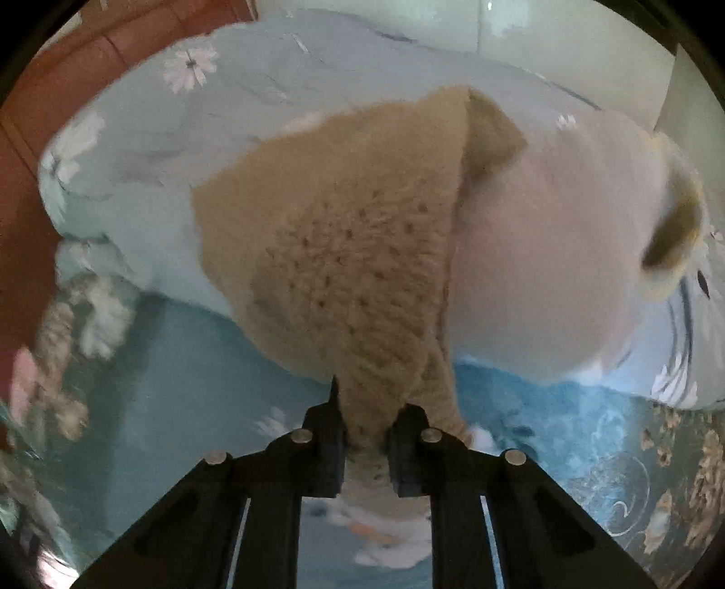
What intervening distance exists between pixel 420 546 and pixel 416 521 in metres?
0.026

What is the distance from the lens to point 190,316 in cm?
29.0

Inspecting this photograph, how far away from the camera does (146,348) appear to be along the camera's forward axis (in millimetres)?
280

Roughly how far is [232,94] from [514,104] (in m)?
0.598

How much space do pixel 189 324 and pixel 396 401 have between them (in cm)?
28.7

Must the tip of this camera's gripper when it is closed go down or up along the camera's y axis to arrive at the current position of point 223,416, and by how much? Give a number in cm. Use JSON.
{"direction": "down", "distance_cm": 6.6}

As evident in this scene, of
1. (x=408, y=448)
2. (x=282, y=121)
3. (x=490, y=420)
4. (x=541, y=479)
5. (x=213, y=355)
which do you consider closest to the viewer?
(x=541, y=479)

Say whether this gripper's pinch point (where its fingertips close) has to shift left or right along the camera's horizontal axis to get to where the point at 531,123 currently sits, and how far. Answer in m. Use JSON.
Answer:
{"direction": "right", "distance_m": 0.329}

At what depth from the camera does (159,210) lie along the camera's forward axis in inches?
10.25

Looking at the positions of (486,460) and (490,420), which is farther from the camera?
(490,420)

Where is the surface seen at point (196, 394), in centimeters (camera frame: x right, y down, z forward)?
(-17.3, 8.7, 25.0)

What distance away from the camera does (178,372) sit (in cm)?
26.2

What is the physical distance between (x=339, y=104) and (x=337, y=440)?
1.824 ft

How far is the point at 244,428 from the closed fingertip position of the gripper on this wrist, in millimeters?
169

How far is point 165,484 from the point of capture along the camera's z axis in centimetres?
20.5

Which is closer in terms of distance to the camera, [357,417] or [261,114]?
[357,417]

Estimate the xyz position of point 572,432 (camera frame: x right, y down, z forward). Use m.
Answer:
(0.201, 0.114, 0.189)

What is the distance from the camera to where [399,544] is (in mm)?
174

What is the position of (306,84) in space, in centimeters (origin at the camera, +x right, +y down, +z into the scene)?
(-12.3, -52.5, 47.6)

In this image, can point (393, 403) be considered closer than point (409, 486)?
No

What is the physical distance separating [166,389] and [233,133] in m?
0.446

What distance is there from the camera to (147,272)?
0.878ft

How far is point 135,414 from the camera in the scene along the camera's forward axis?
0.794 feet

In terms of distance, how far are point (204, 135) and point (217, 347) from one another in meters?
0.403

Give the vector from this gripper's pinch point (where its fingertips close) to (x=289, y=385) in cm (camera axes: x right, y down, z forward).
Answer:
(-6.7, 3.1, 11.9)

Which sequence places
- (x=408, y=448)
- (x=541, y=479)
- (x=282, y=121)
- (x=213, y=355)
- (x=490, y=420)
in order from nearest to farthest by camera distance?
(x=541, y=479) < (x=408, y=448) < (x=490, y=420) < (x=213, y=355) < (x=282, y=121)

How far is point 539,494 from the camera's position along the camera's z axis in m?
0.051
